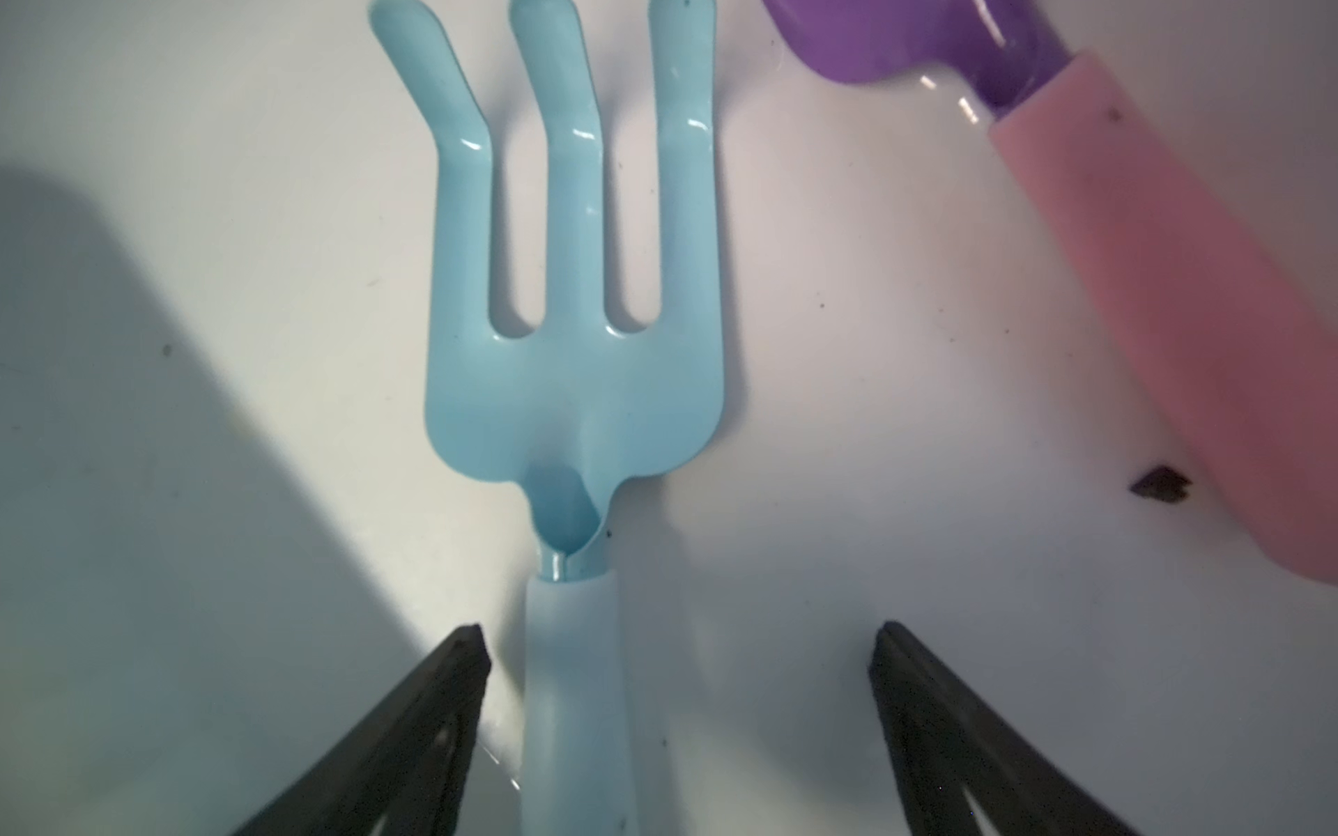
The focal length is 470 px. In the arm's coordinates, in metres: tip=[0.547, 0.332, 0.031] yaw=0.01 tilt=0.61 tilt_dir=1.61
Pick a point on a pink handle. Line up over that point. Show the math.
Pink handle: pixel (1194, 290)
Going straight down, the gripper lands at: (669, 657)
Error right in the picture ~ 0.101 m
Error up in the picture ~ 0.070 m
Picture right, in the arm's axes = (cos(yaw), sin(yaw)) = (cos(0.01), sin(0.01)) = (1.000, 0.010)
Picture up, in the arm's axes = (-sin(yaw), cos(yaw)) = (-0.010, 1.000)
Move = error right * picture right + error up * picture up = 0.101 * (1.000, 0.010) + 0.070 * (-0.010, 1.000) = (0.100, 0.071) m
Goal = tip + move = (0.547, 0.332) + (0.100, 0.071) = (0.647, 0.403) m
Length of the move = sqrt(0.100**2 + 0.071**2) = 0.123 m
Lined up already (within 0.02 m)? 0.123 >= 0.02, so no
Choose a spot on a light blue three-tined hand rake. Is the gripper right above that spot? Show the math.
Light blue three-tined hand rake: pixel (575, 377)
Going straight down, the gripper lands at: (669, 657)
Error right in the picture ~ -0.021 m
Error up in the picture ~ 0.057 m
Picture right, in the arm's axes = (cos(yaw), sin(yaw)) = (cos(0.01), sin(0.01)) = (1.000, 0.010)
Picture up, in the arm's axes = (-sin(yaw), cos(yaw)) = (-0.010, 1.000)
Move = error right * picture right + error up * picture up = -0.021 * (1.000, 0.010) + 0.057 * (-0.010, 1.000) = (-0.022, 0.057) m
Goal = tip + move = (0.547, 0.332) + (-0.022, 0.057) = (0.525, 0.389) m
Length of the move = sqrt((-0.022)**2 + 0.057**2) = 0.061 m
Lined up (within 0.02 m)? 0.061 >= 0.02, so no
